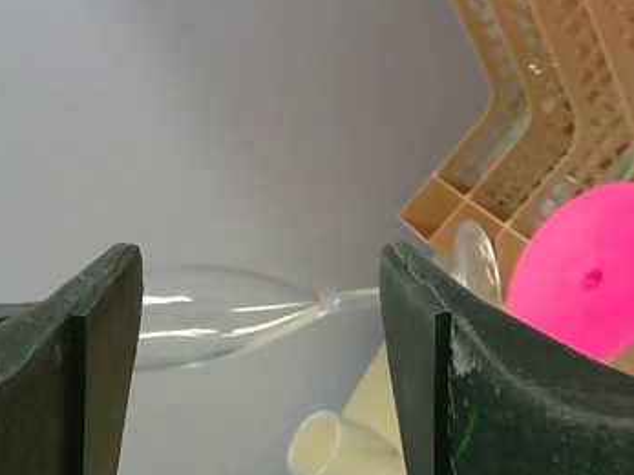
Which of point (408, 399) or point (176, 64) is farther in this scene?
point (176, 64)

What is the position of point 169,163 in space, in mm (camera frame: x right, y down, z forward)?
(-167, -83, 794)

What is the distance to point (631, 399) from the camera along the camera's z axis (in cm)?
7.2

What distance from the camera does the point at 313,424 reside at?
1.940ft

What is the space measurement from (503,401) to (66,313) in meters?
0.06

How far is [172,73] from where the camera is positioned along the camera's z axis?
30.73 inches

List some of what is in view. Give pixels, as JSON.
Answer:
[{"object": "organizer", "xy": [583, 6]}, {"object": "wine glass", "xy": [218, 313]}]

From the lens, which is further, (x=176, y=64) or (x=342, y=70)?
(x=342, y=70)

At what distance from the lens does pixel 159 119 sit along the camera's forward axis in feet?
2.57

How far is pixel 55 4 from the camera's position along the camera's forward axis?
0.72 metres

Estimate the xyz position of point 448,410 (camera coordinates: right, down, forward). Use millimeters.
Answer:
(17, 22, 98)

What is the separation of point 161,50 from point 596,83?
0.45m

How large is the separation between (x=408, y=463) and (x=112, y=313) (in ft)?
0.18

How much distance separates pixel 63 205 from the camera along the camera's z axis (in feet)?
2.47

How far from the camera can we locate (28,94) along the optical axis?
2.369ft

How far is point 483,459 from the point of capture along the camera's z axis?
8.3 cm

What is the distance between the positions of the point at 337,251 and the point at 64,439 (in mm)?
809

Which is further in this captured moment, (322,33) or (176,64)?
(322,33)
